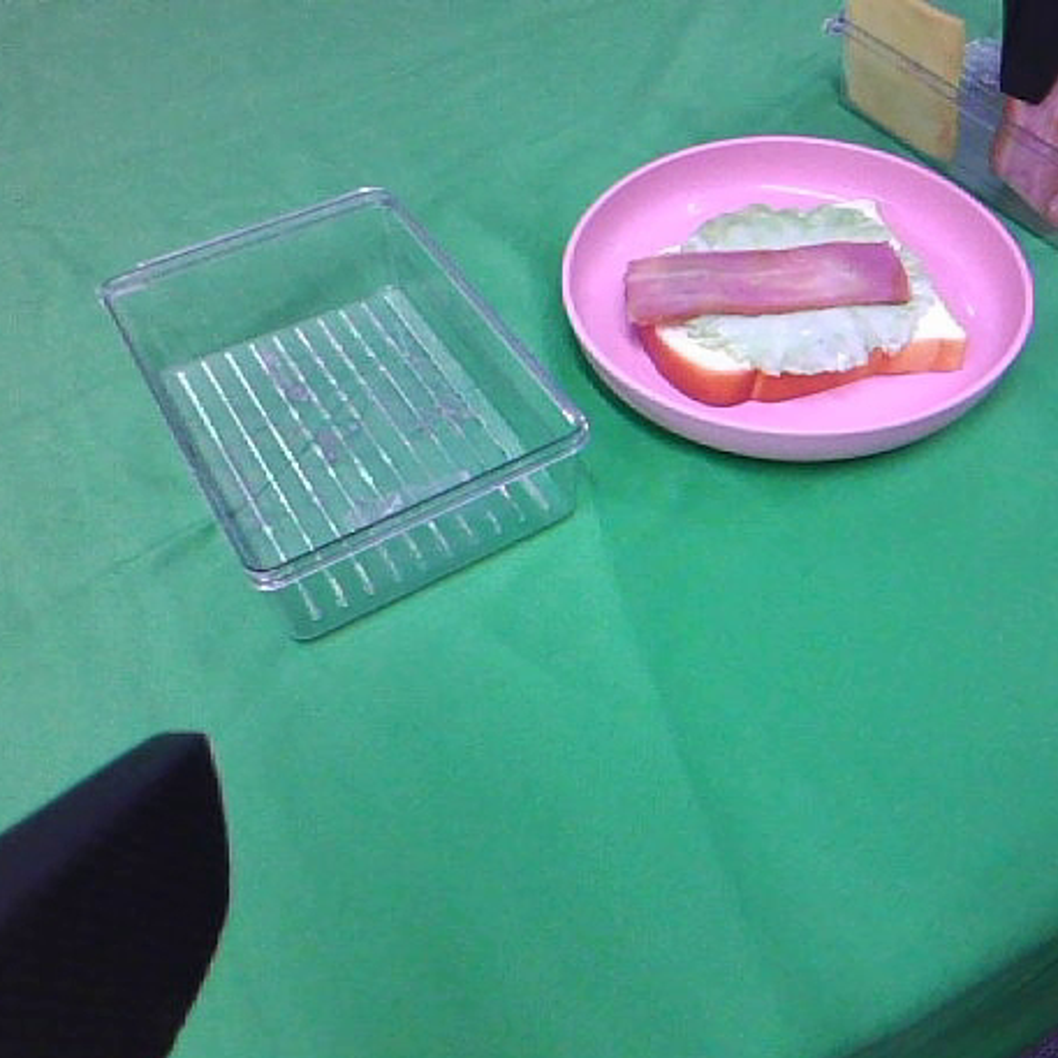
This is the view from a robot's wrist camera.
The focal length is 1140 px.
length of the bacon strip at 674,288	0.125 m
